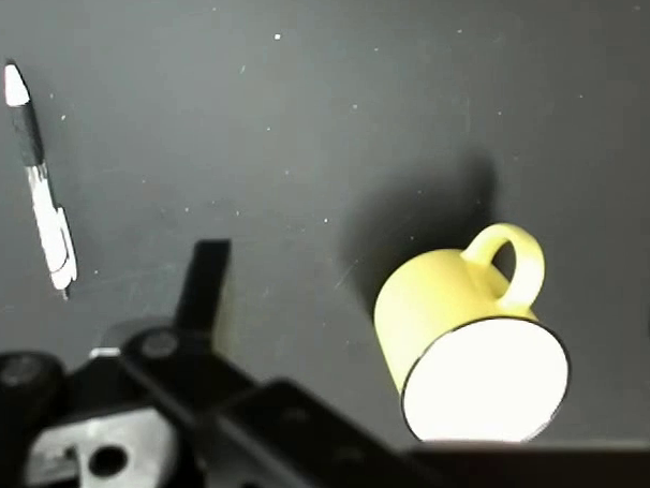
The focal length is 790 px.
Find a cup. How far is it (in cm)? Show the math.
Position in the image: (431, 297)
Edges: (385, 362), (542, 324)
Apparent size = sqrt((542 - 385)**2 + (362 - 324)**2) = 162 px
Physical size ~ 8.9 cm
Distance from the camera = focal length * physical size / apparent size = 790 * 8.9 / 162 = 43.4 cm
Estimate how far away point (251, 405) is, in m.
0.094
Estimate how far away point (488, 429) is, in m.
0.434
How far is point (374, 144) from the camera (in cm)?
45.2
